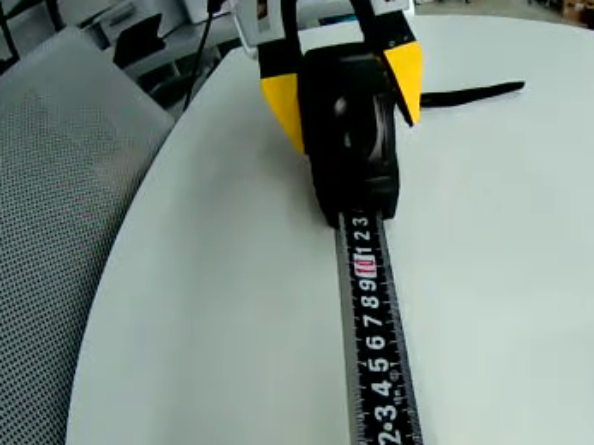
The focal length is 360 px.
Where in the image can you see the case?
(353, 136)

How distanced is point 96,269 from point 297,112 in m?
0.196

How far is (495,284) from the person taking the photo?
147mm

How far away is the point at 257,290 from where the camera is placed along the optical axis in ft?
0.601

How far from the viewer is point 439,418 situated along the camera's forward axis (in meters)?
0.114

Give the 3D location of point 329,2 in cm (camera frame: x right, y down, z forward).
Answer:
(4.3, -66.0, 94.1)

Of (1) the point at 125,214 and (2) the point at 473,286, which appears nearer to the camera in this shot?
(2) the point at 473,286

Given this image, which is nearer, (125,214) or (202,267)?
(202,267)

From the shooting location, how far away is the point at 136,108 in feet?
1.161

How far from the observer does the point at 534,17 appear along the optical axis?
2849 millimetres

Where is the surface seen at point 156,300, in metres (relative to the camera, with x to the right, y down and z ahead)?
(-0.085, 0.040, 0.201)

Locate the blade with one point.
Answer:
(375, 372)

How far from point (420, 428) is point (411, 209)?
120mm

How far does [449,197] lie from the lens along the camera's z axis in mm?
193

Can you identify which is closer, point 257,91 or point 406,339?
point 406,339

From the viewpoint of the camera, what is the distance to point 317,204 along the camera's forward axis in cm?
21.6

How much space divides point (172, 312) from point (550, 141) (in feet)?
0.899

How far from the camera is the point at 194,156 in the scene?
308 mm

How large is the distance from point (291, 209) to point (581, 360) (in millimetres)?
174
